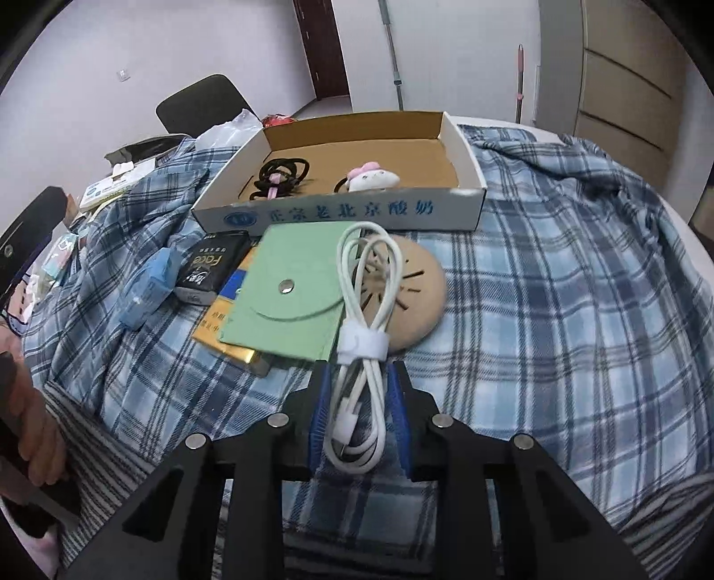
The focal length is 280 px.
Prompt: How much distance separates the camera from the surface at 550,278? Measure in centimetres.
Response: 15.8

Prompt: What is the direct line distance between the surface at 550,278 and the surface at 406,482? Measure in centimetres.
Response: 16.1

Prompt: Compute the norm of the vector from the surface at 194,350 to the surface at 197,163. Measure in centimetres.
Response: 26.0

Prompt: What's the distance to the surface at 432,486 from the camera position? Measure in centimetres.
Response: 10.2

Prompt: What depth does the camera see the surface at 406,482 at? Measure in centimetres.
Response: 10.6

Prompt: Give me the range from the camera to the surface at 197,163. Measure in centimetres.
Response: 28.1

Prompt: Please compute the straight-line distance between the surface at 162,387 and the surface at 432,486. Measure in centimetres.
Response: 18.2

